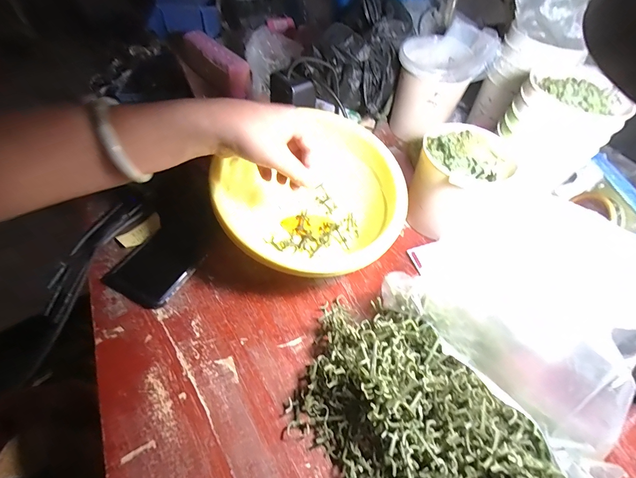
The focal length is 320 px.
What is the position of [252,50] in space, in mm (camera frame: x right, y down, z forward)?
(-126, -366, 622)

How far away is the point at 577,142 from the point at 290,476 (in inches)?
18.33

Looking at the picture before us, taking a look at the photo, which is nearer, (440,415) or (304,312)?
(440,415)

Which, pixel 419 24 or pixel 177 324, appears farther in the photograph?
pixel 419 24

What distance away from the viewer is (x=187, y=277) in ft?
1.270

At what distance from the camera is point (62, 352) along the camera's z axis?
804mm

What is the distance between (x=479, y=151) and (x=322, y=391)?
1.059 ft

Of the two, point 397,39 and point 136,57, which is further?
point 136,57

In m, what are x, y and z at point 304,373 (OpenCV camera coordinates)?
(-0.014, 0.141, 0.338)

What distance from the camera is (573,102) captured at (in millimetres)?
361

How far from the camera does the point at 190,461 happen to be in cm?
28.5

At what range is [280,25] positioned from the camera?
80.2 cm

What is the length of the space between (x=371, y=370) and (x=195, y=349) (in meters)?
0.190

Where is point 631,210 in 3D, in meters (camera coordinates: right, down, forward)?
(0.387, -0.035, 0.396)

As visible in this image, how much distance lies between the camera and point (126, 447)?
0.943ft

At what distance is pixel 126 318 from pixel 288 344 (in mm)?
183

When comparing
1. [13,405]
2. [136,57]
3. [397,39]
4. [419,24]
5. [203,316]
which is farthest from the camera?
[136,57]

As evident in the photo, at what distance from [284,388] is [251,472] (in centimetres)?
7.4

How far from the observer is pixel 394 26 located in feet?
1.686

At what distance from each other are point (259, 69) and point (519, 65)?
45.3 cm

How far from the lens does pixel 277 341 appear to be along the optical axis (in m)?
0.357

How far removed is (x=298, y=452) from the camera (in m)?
0.296

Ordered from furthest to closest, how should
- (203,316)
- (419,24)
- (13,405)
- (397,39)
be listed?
1. (13,405)
2. (419,24)
3. (397,39)
4. (203,316)
